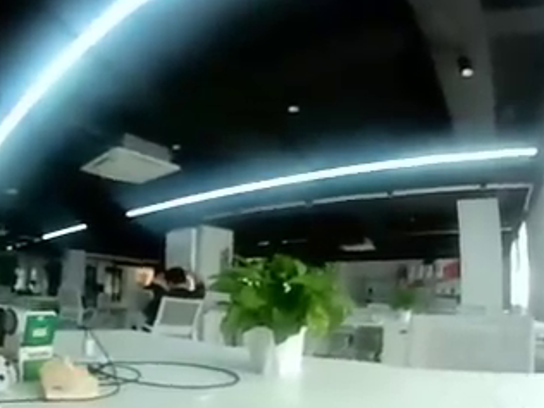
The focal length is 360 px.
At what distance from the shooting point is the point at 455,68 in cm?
254.6

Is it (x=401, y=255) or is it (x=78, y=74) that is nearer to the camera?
(x=78, y=74)

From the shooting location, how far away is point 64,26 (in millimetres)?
2116

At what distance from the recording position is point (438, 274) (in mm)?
4976

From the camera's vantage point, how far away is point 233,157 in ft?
13.35

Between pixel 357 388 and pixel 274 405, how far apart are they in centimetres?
24.7

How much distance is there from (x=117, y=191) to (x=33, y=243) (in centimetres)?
173.1

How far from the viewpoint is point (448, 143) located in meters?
3.52

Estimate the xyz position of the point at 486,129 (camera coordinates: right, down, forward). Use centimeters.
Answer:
(215.6, -83.5, 319.4)

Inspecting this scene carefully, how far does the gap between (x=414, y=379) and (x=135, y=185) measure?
4329 millimetres

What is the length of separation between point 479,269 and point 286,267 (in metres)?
4.53

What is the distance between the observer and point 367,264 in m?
5.33

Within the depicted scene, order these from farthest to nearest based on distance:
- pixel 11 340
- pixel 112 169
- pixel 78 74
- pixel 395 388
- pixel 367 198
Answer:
1. pixel 367 198
2. pixel 112 169
3. pixel 78 74
4. pixel 395 388
5. pixel 11 340

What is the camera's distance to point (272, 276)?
898 mm

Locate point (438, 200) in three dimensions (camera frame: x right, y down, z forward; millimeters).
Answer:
(2348, -138, 4825)

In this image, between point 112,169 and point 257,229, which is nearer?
point 112,169

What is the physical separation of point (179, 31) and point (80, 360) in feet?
7.59

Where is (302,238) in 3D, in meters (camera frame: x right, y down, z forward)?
(0.460, 0.515, 5.562)

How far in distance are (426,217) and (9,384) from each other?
5.43 meters

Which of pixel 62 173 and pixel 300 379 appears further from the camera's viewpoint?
pixel 62 173

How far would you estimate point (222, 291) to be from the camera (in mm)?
950

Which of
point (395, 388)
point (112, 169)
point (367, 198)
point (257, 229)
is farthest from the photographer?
point (257, 229)

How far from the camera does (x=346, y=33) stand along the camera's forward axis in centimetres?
241.8
